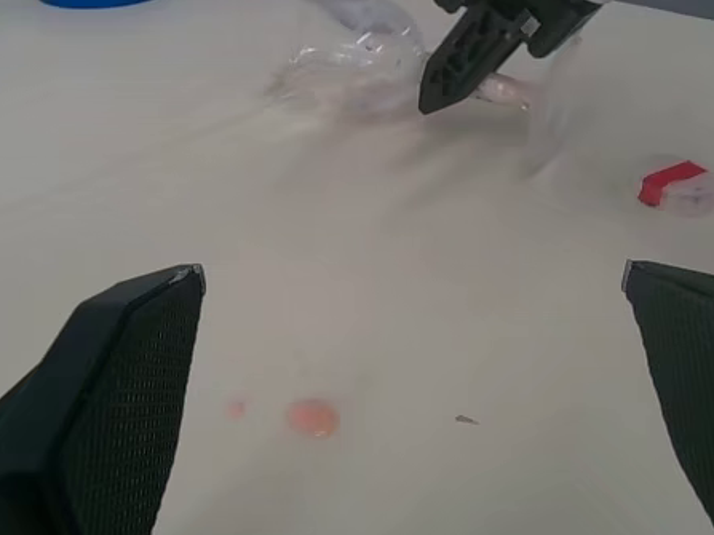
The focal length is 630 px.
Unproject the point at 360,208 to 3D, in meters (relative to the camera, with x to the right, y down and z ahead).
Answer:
(0.001, -0.027, 0.284)

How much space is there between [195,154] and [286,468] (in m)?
0.200

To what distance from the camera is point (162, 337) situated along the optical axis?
86 millimetres

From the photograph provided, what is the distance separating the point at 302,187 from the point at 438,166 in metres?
0.068

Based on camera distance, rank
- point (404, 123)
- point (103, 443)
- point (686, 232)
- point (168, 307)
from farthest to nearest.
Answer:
1. point (404, 123)
2. point (686, 232)
3. point (168, 307)
4. point (103, 443)

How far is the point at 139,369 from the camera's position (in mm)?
78

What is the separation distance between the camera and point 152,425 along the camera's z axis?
81 mm

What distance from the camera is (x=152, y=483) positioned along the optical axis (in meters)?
0.081

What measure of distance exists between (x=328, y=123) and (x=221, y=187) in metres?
0.080

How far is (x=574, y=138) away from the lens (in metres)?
0.330

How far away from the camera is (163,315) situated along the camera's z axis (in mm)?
86

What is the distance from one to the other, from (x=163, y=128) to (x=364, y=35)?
0.411 feet

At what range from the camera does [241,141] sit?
1.106ft

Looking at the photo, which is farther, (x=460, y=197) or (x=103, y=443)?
(x=460, y=197)

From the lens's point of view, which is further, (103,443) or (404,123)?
(404,123)

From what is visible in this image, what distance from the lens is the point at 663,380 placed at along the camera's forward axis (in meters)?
0.092

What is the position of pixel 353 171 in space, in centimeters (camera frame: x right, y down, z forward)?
(-0.2, -4.8, 30.8)
